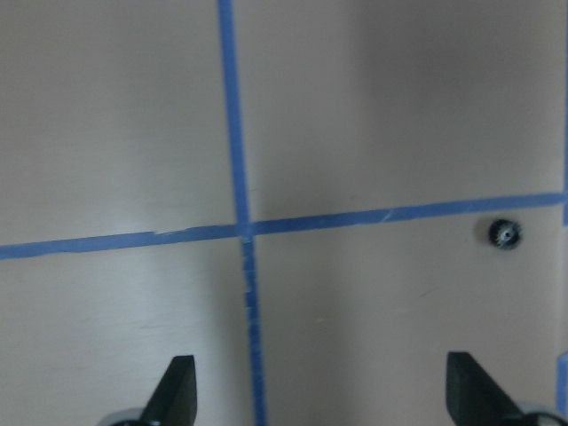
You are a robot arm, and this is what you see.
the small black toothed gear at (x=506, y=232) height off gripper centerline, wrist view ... Up by 1 inch.
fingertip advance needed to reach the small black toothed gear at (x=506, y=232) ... 6 inches.
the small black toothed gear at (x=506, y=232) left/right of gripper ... Right.
